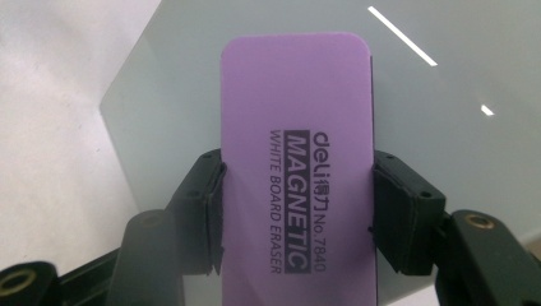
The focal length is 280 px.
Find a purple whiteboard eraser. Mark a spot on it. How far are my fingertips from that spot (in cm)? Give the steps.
Where the fingertips would meet: at (292, 168), depth ≈ 11.2 cm
Purple whiteboard eraser: at (299, 251), depth ≈ 8.6 cm
Forward = object depth − fingertip depth = 8.6 − 11.2 = -2.6 cm
Right of the fingertips ≈ 0.0 cm
Down from the fingertips ≈ 2.4 cm
Total distance = √(forward² + right² + down²) = √((-2.6)² + 0.0² + 2.4²) = 3.5 cm
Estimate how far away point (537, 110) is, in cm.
9.6
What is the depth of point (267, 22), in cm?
12.6
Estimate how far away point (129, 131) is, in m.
0.204
